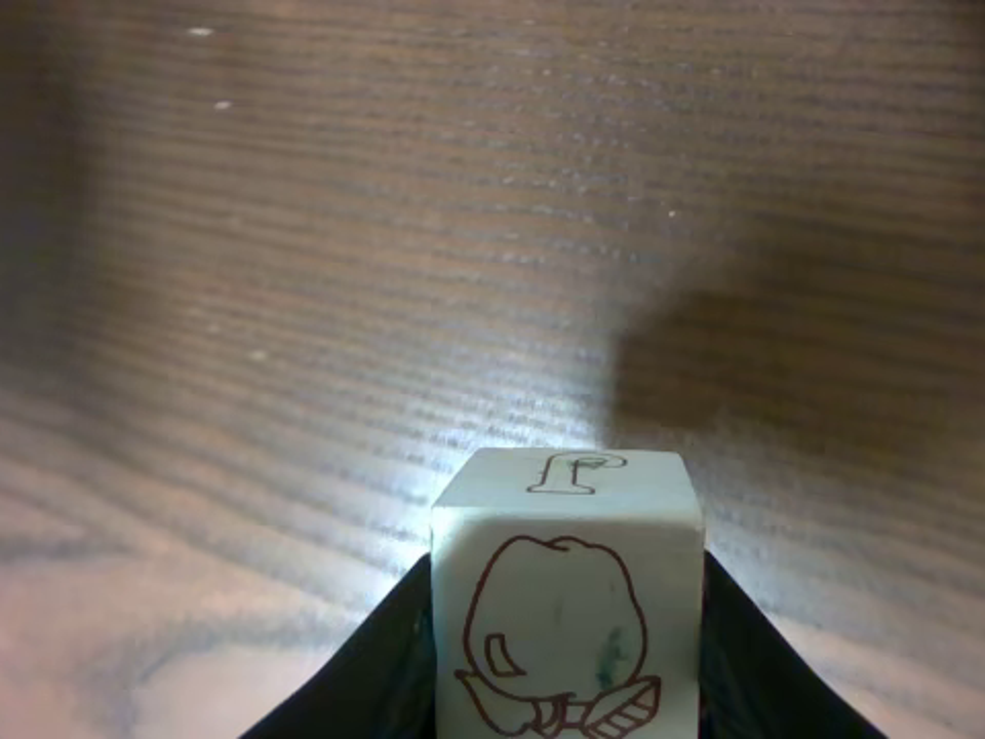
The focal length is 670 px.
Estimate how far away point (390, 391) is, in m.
0.148
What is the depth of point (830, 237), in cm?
12.5
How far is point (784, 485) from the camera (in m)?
0.130
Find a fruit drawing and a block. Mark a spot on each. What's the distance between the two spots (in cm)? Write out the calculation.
Fruit drawing: at (555, 635), depth ~ 7.5 cm
Block: at (565, 526), depth ~ 7.4 cm
Difference in the image plane ~ 1.3 cm
Depth difference = 7.5 - 7.4 = 0.1 cm
Straight-line distance = sqrt(difference in the image plane**2 + depth difference**2) = sqrt(1.3**2 + 0.1**2) = 1.3 cm
